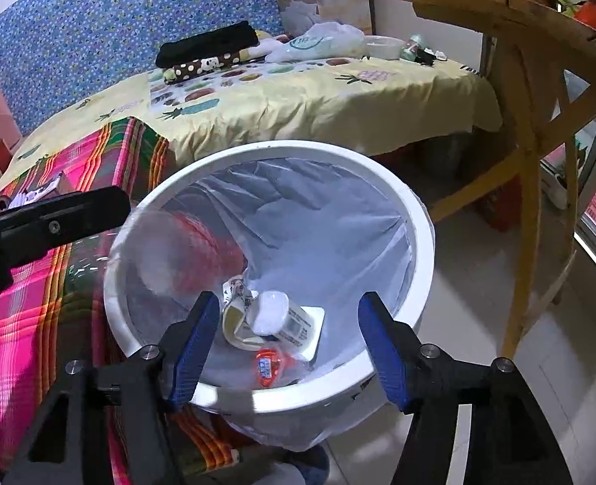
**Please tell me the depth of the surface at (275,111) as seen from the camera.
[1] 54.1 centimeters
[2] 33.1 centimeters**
[1]

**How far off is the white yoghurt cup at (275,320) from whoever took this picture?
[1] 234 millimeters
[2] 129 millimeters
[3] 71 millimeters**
[1]

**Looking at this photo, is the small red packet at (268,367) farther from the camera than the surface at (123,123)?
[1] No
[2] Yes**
[1]

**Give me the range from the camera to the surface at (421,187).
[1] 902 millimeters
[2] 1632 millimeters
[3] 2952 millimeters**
[1]

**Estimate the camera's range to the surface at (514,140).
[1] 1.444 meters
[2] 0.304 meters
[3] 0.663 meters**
[3]

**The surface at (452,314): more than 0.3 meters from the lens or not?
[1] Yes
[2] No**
[1]

